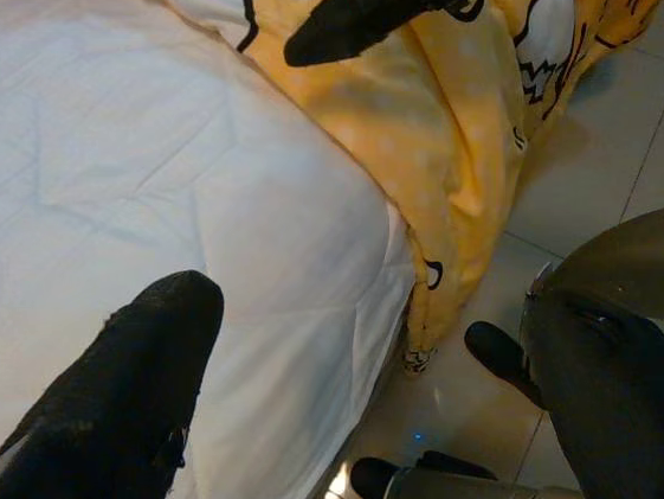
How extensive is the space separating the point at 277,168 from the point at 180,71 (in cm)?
9.5

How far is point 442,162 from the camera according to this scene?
318 millimetres

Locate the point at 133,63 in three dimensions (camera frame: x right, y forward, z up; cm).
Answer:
(-12.7, 30.9, 11.8)

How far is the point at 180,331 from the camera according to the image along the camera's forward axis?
79 mm

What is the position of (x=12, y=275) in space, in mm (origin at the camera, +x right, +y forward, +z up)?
(-174, 259, -14)

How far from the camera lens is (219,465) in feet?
0.795

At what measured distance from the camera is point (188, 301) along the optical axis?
87 millimetres

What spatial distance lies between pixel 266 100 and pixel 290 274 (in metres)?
0.106

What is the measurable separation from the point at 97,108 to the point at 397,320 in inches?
9.57

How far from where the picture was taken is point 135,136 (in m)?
0.289

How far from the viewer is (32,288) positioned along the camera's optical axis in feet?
0.841

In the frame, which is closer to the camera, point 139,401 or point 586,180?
point 139,401

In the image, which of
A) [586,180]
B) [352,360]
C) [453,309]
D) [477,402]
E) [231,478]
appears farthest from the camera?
[586,180]

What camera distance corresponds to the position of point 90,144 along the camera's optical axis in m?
0.288

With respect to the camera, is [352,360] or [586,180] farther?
[586,180]

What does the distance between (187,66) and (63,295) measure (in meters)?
0.157

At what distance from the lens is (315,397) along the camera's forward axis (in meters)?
0.285

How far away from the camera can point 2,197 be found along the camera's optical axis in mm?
278

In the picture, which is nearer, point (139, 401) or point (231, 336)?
point (139, 401)

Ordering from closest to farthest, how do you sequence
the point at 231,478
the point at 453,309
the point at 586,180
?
the point at 231,478 < the point at 453,309 < the point at 586,180

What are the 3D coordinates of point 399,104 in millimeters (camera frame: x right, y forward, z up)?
(40, 290, 85)

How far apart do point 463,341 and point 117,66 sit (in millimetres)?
688
